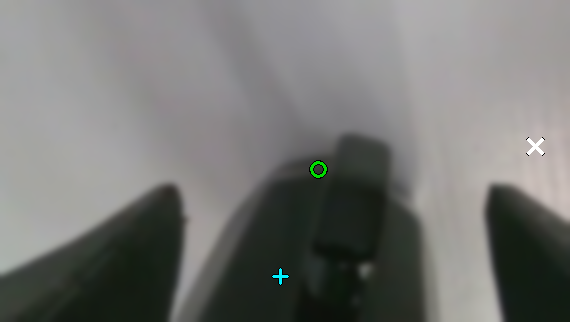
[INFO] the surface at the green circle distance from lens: 23.7 cm.
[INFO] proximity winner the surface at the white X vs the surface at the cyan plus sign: The surface at the cyan plus sign.
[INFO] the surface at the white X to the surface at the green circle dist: 8.0 cm.
